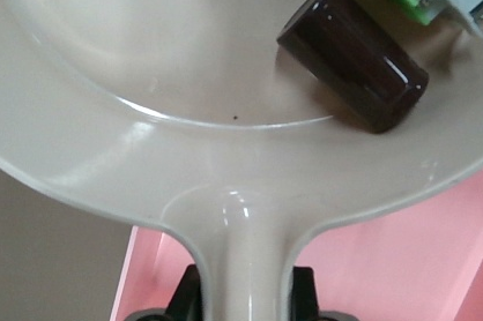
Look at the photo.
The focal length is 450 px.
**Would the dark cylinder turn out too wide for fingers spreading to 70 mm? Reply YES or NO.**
NO

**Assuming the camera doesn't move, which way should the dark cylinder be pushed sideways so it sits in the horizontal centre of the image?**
left

